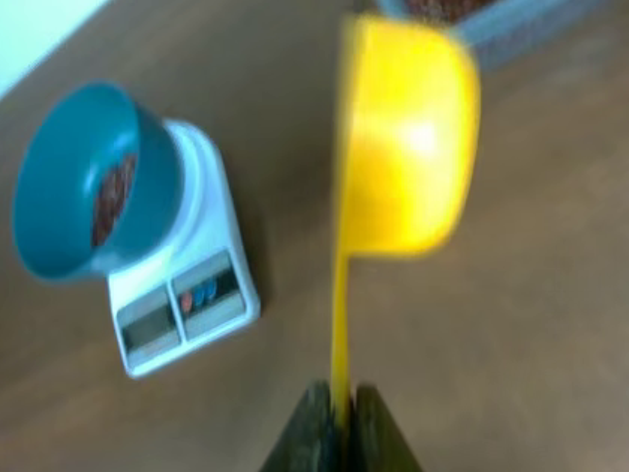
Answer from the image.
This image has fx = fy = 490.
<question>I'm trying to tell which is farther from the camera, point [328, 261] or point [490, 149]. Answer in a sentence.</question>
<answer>Seen from the camera, of point [328, 261] and point [490, 149] the further one is point [328, 261].</answer>
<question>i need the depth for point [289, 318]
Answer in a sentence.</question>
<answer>The range from the camera to point [289, 318] is 0.390 m.</answer>
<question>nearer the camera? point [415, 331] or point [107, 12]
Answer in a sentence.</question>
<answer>Between point [415, 331] and point [107, 12], the one that comes first in depth is point [415, 331].</answer>
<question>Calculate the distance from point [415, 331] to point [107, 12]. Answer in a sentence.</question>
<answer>Point [107, 12] lies at a distance from point [415, 331] of about 0.575 m.</answer>
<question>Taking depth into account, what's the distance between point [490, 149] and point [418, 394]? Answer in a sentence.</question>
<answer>The straight-line distance between point [490, 149] and point [418, 394] is 0.175 m.</answer>
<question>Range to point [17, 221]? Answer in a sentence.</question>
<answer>Looking through the camera, point [17, 221] is about 0.444 m away.</answer>
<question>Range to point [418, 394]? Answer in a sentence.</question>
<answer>Along the camera's viewing axis, point [418, 394] is 0.323 m out.</answer>
